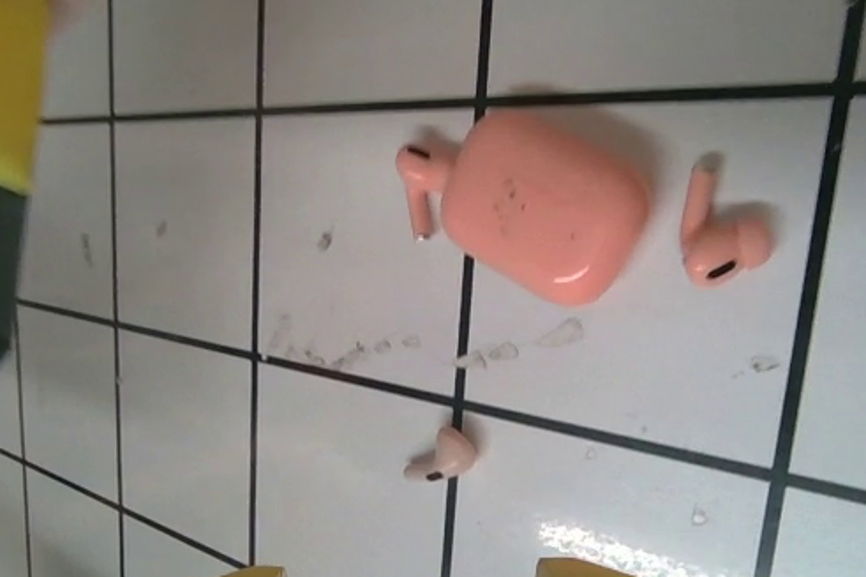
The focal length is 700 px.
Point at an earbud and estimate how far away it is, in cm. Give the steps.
Pixel: (455, 454)
Edge pixels: (427, 481), (465, 437)
Apparent size = sqrt((465 - 427)^2 + (481 - 437)^2) = 58 px
Physical size: about 2.0 cm
Distance from the camera = focal length * physical size / apparent size = 700 * 2.0 / 58 = 24.1 cm
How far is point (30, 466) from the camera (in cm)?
42.3
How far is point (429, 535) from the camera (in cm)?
25.6
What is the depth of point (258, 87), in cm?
27.7
